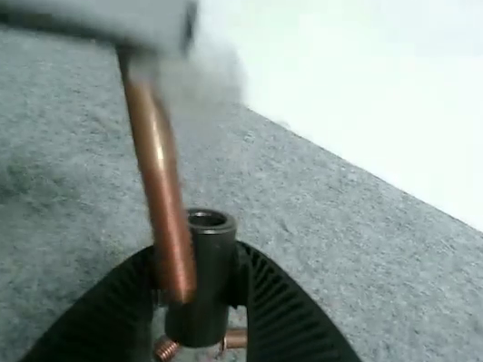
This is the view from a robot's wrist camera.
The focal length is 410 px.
| the copper bolt near 152,130 longest dimension | 2.4 in |
| the copper bolt near 152,130 camera distance | 4.4 in |
